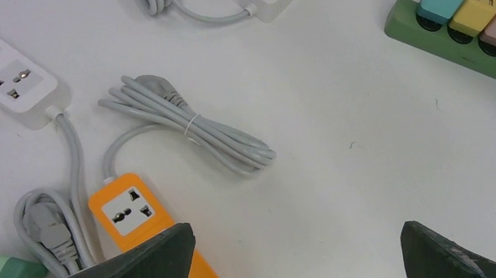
Q1. How far must the jaws travel forward to reach the level of the teal plug seen at (4, 274)?
A1. 4.0 cm

Q2. In which lateral direction, left or right, does the teal plug seen at (4, 274) sit relative to the gripper?
A2. left

Q3. Estimate how much forward motion is left before the fingertips come level with the yellow plug seen at (477, 11).
A3. 35.3 cm

Q4. In this wrist-cam shot, is the yellow plug seen at (477, 11) on the left or the right side of the fingers?
A4. right

